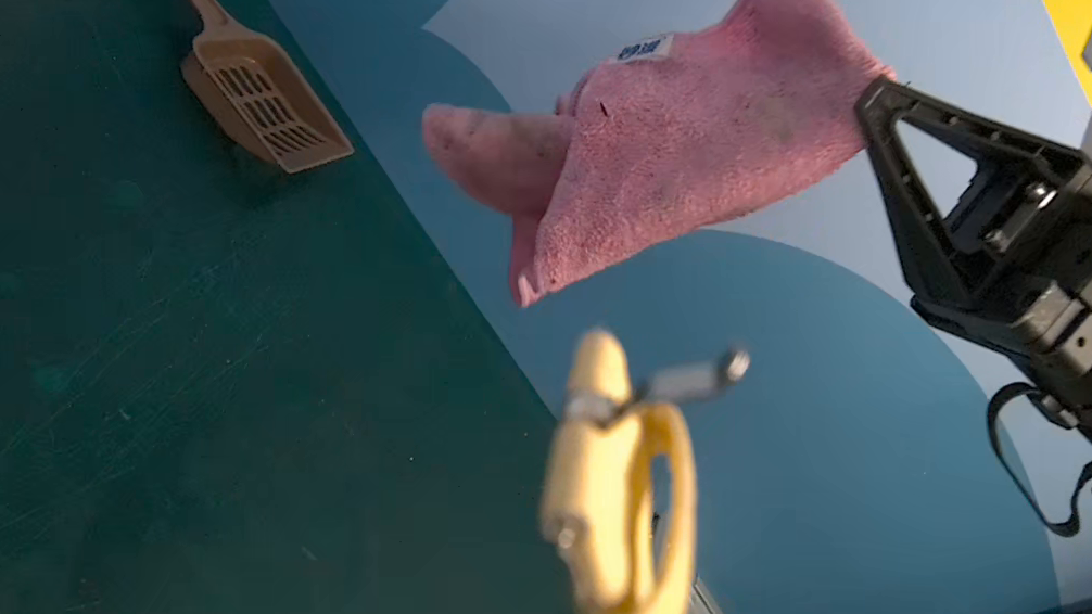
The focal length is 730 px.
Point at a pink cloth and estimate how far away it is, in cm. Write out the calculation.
Location: (664, 136)
Edges: (484, 204), (865, 46)
Apparent size = sqrt((865 - 484)^2 + (204 - 46)^2) = 412 px
Actual size ≈ 16.4 cm
Depth = focal length * actual size / apparent size = 730 * 16.4 / 412 = 29.1 cm
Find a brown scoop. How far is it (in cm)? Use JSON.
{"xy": [262, 104], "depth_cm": 48.5}
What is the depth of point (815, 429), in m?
0.669
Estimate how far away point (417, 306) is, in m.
0.556
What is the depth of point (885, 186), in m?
0.271
